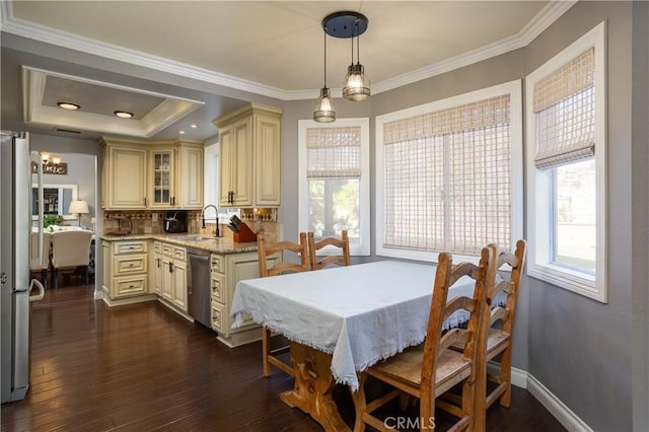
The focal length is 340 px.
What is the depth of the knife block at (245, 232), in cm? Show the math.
Opposite edges: (232, 235), (257, 235)
True size ~ 27.0 cm
Apparent size = 257 - 232 = 25 px
Distance from the camera = focal length * true size / apparent size = 340 * 27.0 / 25 = 367.2 cm
